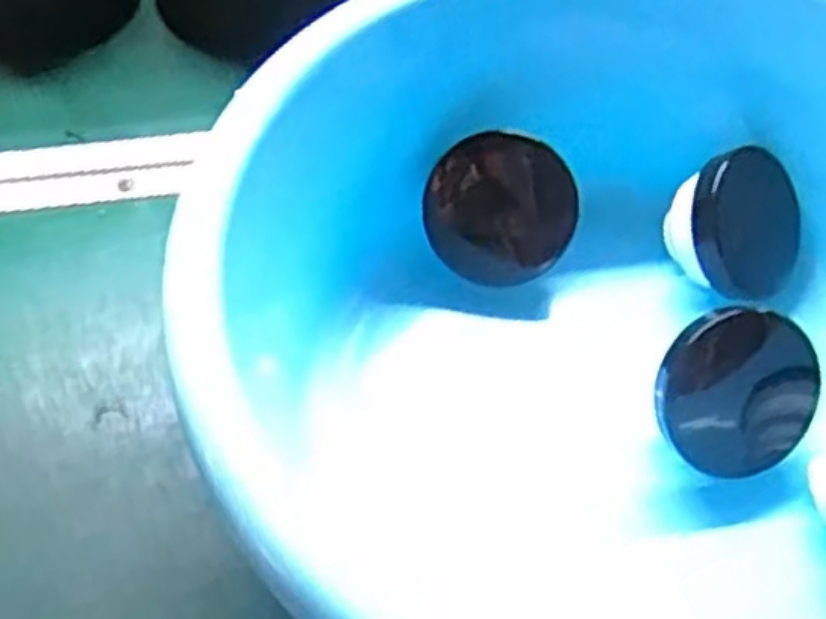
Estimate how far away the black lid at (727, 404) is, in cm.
48.5
